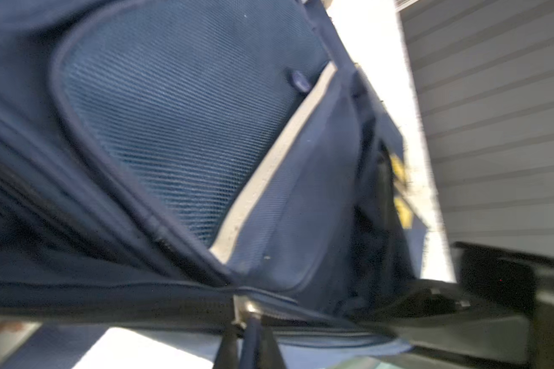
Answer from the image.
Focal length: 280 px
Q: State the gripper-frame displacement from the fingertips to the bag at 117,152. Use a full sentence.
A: Expressed in the hand's own frame, the displacement to the bag is 1.8 in left, 2.0 in up and 1.4 in forward.
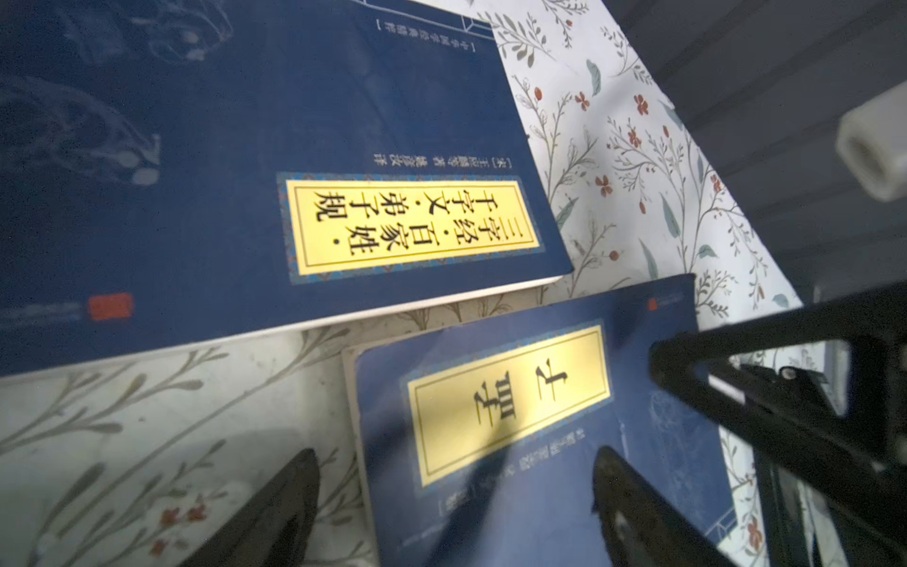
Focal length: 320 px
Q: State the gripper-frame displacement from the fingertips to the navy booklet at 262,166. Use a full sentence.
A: Expressed in the hand's own frame, the displacement to the navy booklet at 262,166 is 2.3 in left, 2.9 in up and 1.7 in forward.
